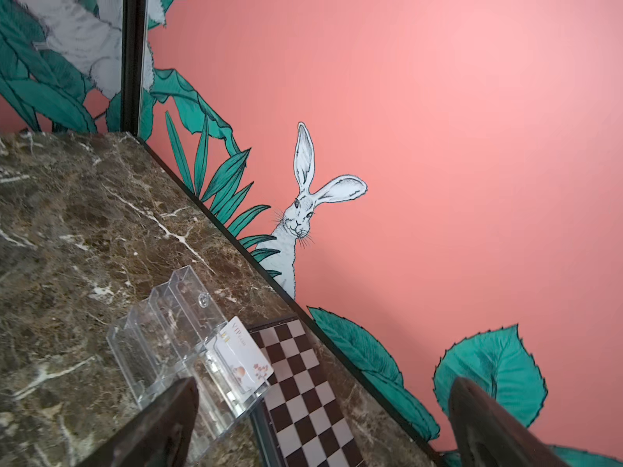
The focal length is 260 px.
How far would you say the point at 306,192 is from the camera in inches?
19.70

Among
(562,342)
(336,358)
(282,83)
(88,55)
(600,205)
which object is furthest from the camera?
(88,55)

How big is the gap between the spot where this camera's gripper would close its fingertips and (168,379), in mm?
335

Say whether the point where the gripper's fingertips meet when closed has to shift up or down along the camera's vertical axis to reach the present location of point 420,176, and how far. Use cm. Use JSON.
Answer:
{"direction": "up", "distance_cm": 13.2}

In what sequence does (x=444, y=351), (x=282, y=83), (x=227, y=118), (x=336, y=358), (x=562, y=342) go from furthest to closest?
(x=227, y=118) > (x=336, y=358) > (x=282, y=83) > (x=444, y=351) > (x=562, y=342)

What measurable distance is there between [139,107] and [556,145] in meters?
0.85

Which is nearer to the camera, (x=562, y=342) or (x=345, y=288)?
(x=562, y=342)

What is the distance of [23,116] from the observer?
0.57 metres

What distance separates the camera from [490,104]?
0.32 m

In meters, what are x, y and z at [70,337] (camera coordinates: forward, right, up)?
(0.352, -0.316, -0.128)

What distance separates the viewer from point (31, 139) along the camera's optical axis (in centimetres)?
54.9

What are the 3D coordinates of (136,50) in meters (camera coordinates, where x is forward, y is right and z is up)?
(0.630, -0.399, 0.391)

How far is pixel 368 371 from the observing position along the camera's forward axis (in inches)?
20.69

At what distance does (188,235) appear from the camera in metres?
0.55

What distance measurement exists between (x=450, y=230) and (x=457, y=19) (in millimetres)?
248

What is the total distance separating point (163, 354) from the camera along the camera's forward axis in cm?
36.3

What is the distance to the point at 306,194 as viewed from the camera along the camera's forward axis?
1.644ft

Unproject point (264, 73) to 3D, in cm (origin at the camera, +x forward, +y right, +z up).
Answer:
(48.2, -8.2, 26.8)

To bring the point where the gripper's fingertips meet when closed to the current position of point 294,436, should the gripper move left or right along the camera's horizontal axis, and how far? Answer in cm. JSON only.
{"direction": "left", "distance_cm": 2.5}

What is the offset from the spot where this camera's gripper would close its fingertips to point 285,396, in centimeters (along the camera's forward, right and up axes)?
(28.7, -3.9, -17.1)

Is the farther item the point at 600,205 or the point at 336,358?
the point at 336,358

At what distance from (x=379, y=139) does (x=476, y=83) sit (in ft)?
0.44

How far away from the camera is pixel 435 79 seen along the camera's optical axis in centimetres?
34.6

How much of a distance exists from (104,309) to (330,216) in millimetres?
375

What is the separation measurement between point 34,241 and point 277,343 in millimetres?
401

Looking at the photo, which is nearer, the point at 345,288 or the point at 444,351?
the point at 444,351

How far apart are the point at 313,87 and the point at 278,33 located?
0.10 m
